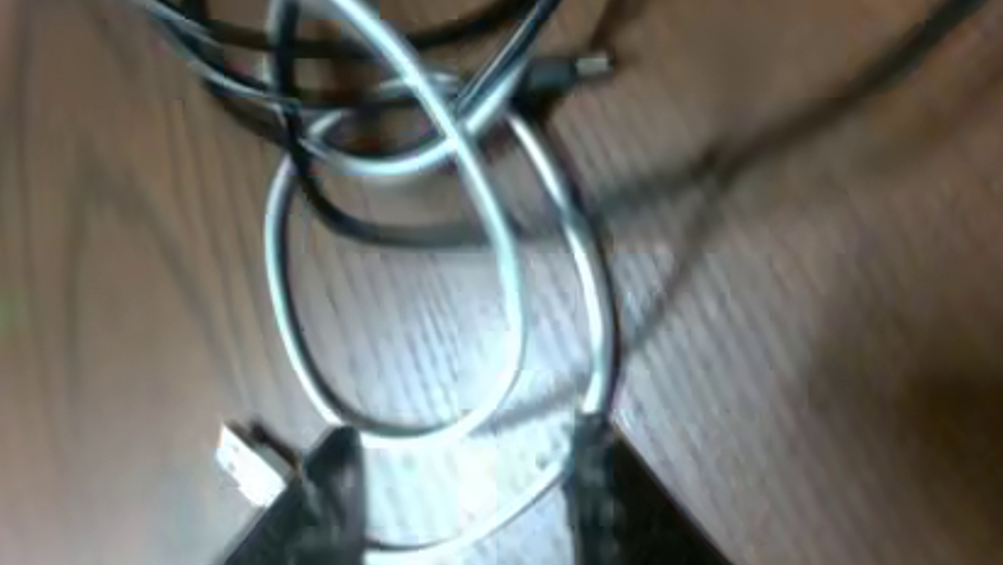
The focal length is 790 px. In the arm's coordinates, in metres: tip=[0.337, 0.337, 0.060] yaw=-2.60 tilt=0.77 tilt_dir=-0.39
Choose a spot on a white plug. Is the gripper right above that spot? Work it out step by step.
White plug: pixel (251, 461)
Where the gripper would land: (626, 450)
Error right in the picture ≈ -0.101 m
Error up in the picture ≈ -0.009 m
Picture right, in the arm's axes = (cos(yaw), sin(yaw)) = (cos(-2.60), sin(-2.60)) = (-0.857, -0.516)
Picture up, in the arm's axes = (-sin(yaw), cos(yaw)) = (0.516, -0.857)
Move = error right × picture right + error up × picture up = -0.101 × (-0.857, -0.516) + (-0.009) × (0.516, -0.857) = (0.082, 0.060) m
Target = tip + move = (0.337, 0.337) + (0.082, 0.060) = (0.419, 0.397) m
Distance to move = √(0.082² + 0.060²) = 0.102 m
Lined up (within 0.02 m)? 0.102 ≥ 0.02, so no
